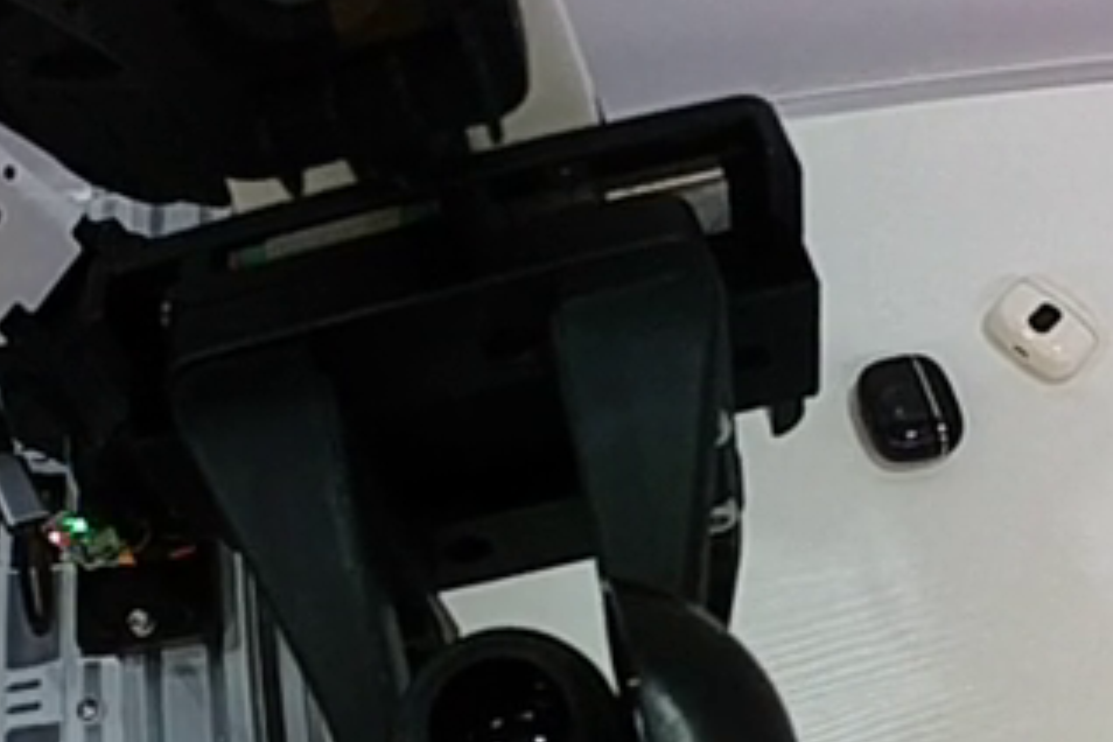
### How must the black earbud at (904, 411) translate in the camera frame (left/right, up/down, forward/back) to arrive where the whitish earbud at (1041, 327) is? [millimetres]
79 mm right, 42 mm up, 26 mm forward.

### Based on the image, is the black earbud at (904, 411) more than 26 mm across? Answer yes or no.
Yes.

